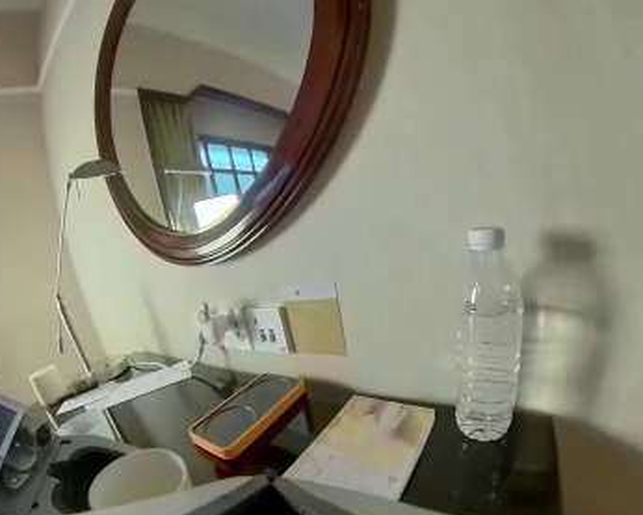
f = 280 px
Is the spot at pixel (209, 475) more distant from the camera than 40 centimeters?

no

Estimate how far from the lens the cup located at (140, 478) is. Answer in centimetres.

about 15.9 centimeters

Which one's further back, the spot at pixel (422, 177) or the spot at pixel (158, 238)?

the spot at pixel (158, 238)

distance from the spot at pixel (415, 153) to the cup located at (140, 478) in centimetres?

about 43.8 centimeters

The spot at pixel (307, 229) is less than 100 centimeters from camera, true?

yes

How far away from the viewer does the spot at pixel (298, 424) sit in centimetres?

about 33.6 centimeters

